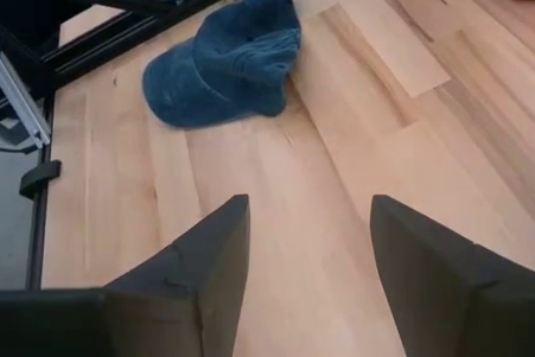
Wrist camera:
Should a stitched panorama frame go on the right or left edge to reveal more space on the dark blue hat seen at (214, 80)'s side of the gripper?
Options: left | right
Answer: left
Would shifting the gripper to the left, as the camera sees it, shrink its sideways misalignment with the dark blue hat?
Options: yes | no
Answer: yes
